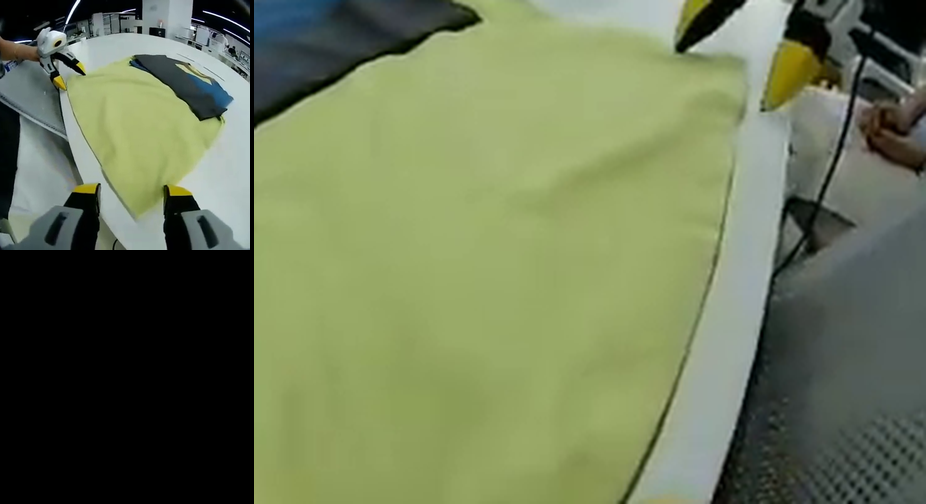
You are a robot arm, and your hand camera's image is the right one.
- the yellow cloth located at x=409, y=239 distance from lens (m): 0.18
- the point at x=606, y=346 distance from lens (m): 0.17
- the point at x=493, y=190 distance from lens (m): 0.21
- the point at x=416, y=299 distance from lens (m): 0.16
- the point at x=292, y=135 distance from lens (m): 0.21
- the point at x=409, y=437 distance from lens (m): 0.13
